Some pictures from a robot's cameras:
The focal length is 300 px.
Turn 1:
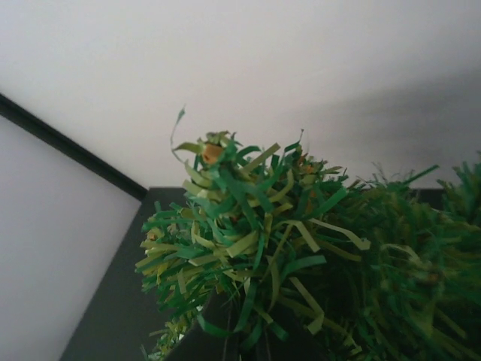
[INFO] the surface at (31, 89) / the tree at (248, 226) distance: 54.8 cm
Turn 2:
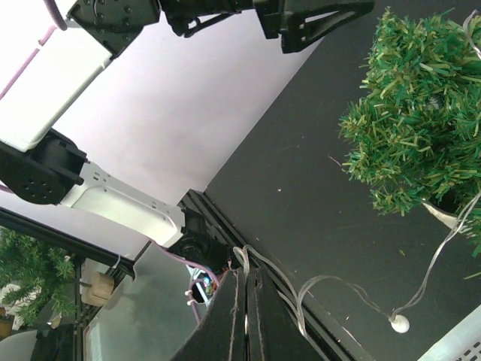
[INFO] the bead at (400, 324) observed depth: 35.6 cm
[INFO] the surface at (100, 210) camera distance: 45.0 cm
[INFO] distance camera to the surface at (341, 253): 46.8 cm
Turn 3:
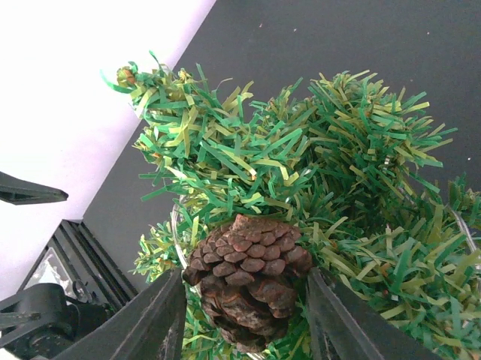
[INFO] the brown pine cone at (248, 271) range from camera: 8.9 cm
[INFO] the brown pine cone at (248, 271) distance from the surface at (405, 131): 8.7 cm
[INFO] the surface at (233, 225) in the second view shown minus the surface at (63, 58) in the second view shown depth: 37.4 cm
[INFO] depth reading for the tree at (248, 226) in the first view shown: 8.4 cm
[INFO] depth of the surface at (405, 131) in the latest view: 12.0 cm
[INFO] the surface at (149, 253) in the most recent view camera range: 16.2 cm
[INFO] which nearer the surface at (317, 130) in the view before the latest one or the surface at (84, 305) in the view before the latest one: The surface at (317, 130) in the view before the latest one
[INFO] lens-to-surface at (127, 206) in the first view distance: 74.8 cm
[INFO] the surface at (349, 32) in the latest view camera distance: 44.5 cm
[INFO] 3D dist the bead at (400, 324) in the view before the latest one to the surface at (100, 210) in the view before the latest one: 44.1 cm
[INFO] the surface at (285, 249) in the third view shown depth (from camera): 9.5 cm
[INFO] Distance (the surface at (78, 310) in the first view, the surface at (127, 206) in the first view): 25.6 cm
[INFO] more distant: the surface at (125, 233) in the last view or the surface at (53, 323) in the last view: The surface at (125, 233) in the last view
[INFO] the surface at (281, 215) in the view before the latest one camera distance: 59.9 cm
